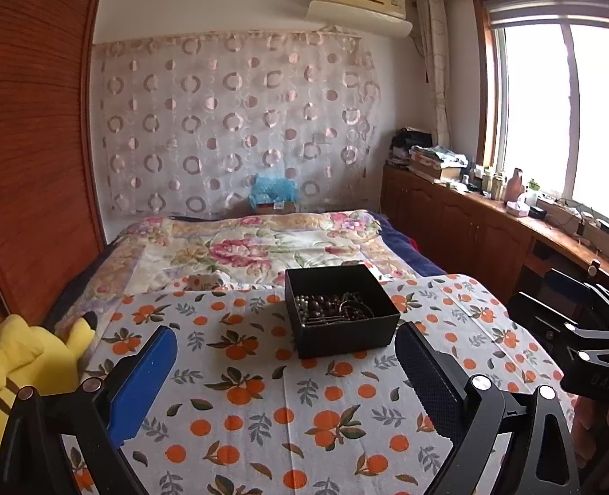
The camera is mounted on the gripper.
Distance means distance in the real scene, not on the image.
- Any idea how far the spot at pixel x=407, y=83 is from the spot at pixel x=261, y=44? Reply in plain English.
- 1.30 meters
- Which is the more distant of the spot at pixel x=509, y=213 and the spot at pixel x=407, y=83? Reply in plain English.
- It's the spot at pixel x=407, y=83.
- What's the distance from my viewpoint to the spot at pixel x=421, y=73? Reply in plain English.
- Around 1.99 meters.
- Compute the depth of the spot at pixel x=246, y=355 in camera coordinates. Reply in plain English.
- Approximately 0.32 meters.
